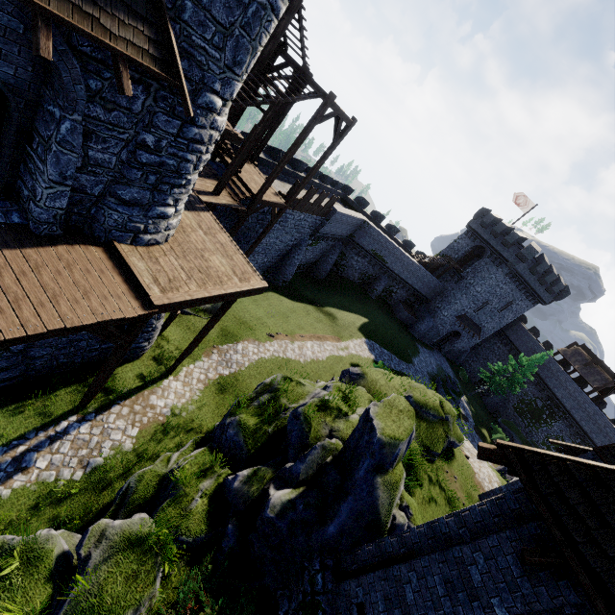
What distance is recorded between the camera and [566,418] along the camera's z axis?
3722 centimetres

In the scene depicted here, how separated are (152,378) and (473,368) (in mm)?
49075

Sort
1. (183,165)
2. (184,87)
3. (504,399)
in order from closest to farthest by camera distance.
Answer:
(184,87), (183,165), (504,399)

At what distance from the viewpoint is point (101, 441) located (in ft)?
33.8

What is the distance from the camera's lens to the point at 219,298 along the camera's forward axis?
407 inches

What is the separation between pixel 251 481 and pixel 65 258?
24.9 ft

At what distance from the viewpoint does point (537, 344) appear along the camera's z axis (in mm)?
42875

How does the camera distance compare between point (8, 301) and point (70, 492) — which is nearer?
point (8, 301)

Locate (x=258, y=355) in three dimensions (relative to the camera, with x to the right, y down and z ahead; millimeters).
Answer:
(-2907, 2794, 18062)

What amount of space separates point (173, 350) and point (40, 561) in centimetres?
906

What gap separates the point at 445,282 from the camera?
42656 mm

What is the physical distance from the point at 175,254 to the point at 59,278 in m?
3.44

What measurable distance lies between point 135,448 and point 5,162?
29.6 feet

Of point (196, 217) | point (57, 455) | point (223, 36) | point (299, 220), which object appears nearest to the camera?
point (223, 36)

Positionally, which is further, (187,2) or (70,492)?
(70,492)

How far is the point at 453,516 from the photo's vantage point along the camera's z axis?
630 centimetres

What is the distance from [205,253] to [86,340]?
505 centimetres

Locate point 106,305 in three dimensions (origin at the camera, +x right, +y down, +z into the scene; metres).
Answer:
(-4.75, -0.06, 7.26)

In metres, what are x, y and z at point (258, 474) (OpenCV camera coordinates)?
(-1.42, 4.87, 8.98)

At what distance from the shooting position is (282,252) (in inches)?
1091

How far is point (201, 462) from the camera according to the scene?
9.52 m

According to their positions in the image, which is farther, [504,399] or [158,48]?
[504,399]

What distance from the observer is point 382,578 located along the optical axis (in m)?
6.62
